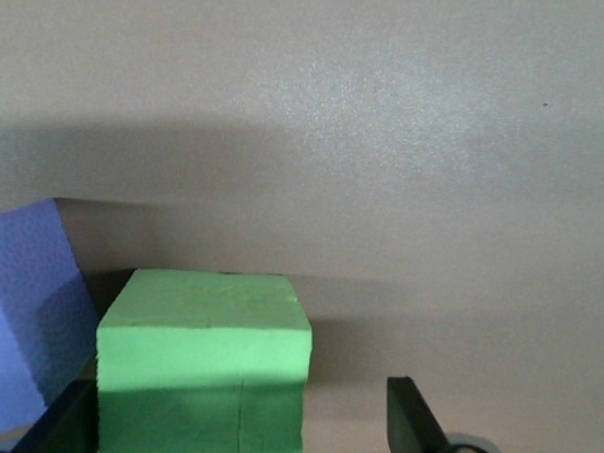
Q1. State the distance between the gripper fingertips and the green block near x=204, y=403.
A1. 1.1 in

